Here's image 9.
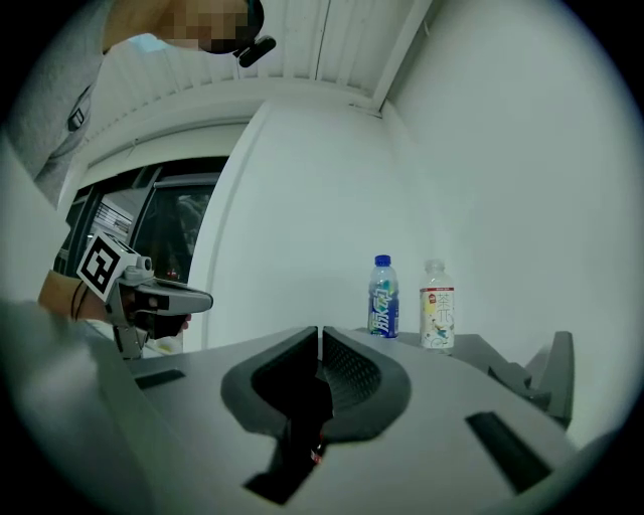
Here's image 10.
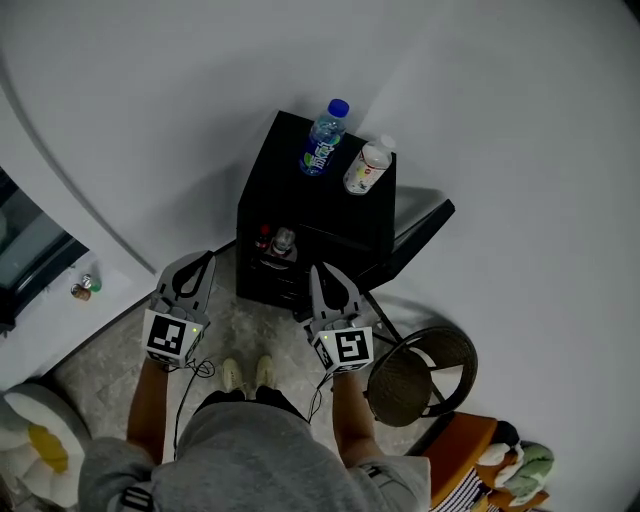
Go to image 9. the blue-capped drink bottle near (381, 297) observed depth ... 31.2 centimetres
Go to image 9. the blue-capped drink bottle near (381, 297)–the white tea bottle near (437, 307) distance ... 11.5 centimetres
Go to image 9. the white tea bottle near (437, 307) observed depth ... 22.3 centimetres
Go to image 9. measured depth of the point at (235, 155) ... 67.9 centimetres
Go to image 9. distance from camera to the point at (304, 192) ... 69.0 centimetres
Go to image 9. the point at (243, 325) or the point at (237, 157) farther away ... the point at (237, 157)
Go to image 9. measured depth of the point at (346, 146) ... 82.7 centimetres
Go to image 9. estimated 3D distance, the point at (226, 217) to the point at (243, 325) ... 46.3 centimetres
